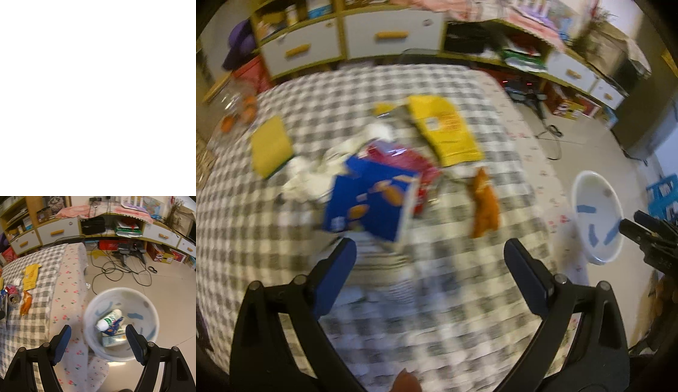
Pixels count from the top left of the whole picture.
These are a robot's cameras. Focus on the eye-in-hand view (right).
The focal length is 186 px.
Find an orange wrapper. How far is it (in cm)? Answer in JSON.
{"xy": [484, 205], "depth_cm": 18.1}
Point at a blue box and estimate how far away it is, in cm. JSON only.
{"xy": [371, 202], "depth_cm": 14.0}
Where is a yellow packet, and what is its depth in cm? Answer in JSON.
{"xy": [446, 127], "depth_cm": 22.2}
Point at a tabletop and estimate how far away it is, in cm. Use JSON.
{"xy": [286, 241], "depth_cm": 15.0}
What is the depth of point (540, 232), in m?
0.189
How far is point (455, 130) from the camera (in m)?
0.223
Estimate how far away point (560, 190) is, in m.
0.227
